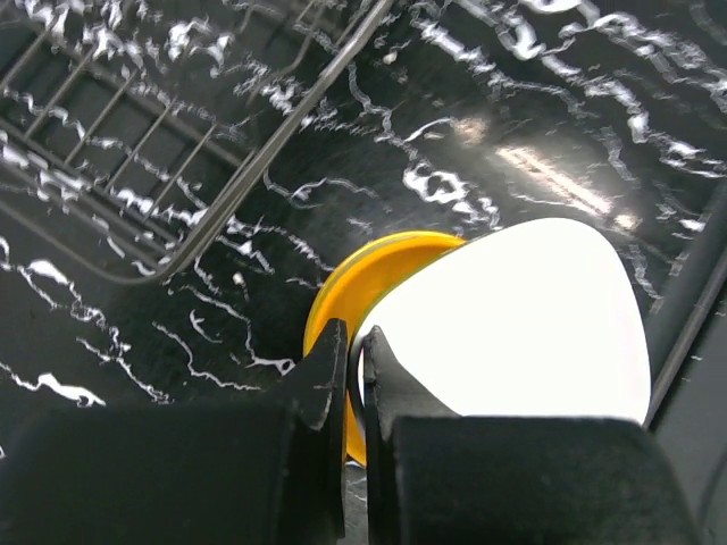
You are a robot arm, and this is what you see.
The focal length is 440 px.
point (117,120) distance to camera ... 30 centimeters
point (608,343) range from camera ... 15 centimeters
Distance (point (80,256), point (453,70)) ... 28 centimeters
